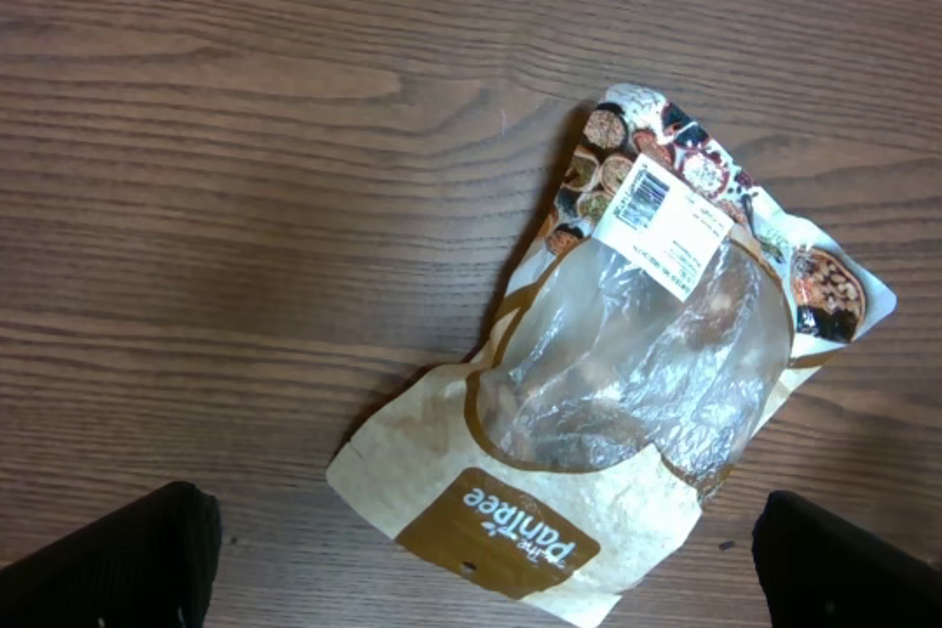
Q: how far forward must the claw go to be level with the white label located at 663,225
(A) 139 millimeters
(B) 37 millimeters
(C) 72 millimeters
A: A
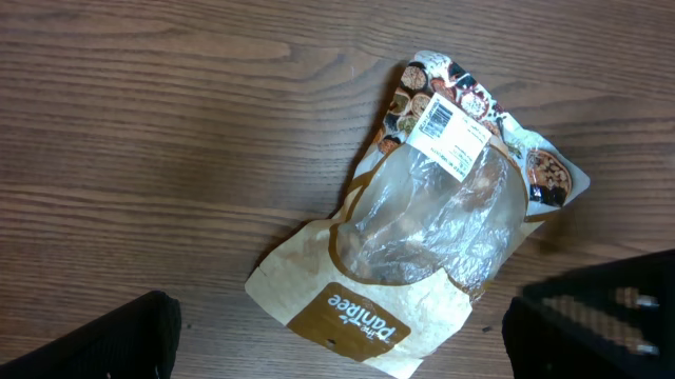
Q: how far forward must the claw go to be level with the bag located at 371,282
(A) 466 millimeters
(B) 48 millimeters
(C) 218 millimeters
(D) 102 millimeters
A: D
